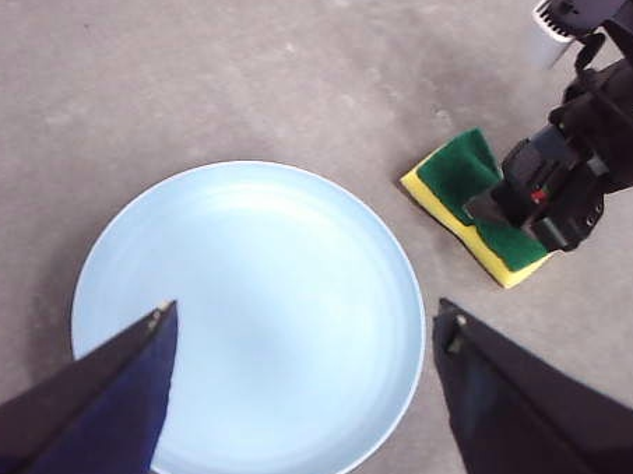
Is the sponge on the left or right of the gripper as seen in the photo?
a. right
b. left

a.

Give the distance from the end effector fingertips to the plate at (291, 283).
a. 4 inches
b. 11 inches
c. 6 inches
d. 2 inches

b.

What's the along-axis gap between the gripper tips and the sponge?
a. 6 inches
b. 4 inches
c. 12 inches
d. 8 inches

c.

